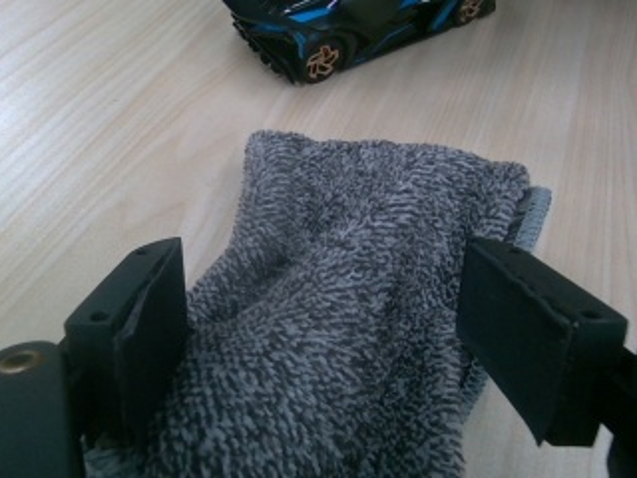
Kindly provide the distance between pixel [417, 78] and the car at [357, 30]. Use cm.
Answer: 3.8 centimetres.
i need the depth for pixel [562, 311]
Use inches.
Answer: 2.8 inches.
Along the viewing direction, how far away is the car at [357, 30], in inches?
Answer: 7.8 inches.
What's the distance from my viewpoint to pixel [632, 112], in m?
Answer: 0.210 metres.
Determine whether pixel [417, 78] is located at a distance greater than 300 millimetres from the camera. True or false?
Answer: False.
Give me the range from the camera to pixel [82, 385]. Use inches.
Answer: 2.5 inches.
